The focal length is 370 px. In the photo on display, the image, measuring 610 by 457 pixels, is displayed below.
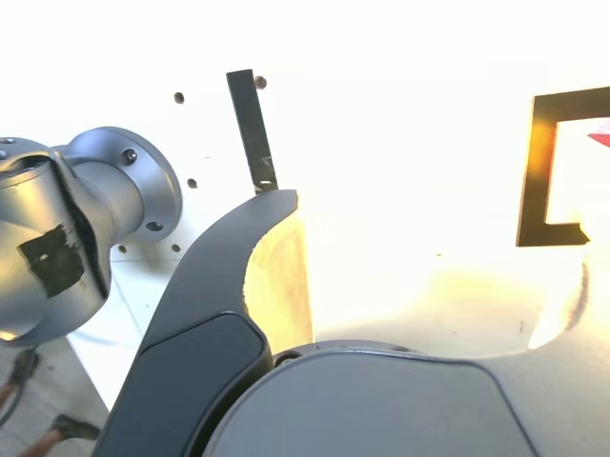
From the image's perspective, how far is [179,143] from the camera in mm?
290

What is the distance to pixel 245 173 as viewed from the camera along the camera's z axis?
0.291 metres

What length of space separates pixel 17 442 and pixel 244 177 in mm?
2687

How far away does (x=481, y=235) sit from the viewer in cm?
27.2

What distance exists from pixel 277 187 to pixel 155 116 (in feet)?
0.353

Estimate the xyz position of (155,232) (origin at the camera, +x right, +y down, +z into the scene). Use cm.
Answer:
(-12.6, 0.3, 31.9)

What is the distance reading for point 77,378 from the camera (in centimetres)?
175.9

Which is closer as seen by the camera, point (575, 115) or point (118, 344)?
point (575, 115)

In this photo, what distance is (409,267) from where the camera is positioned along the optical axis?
0.298m

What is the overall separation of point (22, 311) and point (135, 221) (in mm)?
107

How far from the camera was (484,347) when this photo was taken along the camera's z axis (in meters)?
0.320

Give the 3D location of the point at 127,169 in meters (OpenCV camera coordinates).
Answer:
(-0.138, -0.046, 0.291)

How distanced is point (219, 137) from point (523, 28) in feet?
0.679

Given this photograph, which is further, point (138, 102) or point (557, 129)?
point (138, 102)

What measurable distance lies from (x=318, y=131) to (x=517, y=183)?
0.140 metres

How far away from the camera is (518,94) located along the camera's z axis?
0.226m

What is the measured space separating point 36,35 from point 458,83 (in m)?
0.302

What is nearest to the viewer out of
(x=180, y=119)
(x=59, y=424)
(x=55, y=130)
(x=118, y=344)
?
(x=180, y=119)

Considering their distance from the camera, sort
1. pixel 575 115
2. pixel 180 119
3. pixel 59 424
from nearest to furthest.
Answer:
pixel 575 115 → pixel 180 119 → pixel 59 424

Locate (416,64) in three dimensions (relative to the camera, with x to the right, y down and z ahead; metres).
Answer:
(0.071, -0.103, 0.230)

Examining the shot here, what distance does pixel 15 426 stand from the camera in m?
2.028

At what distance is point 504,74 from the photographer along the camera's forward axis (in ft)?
0.731

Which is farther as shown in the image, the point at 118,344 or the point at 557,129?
the point at 118,344
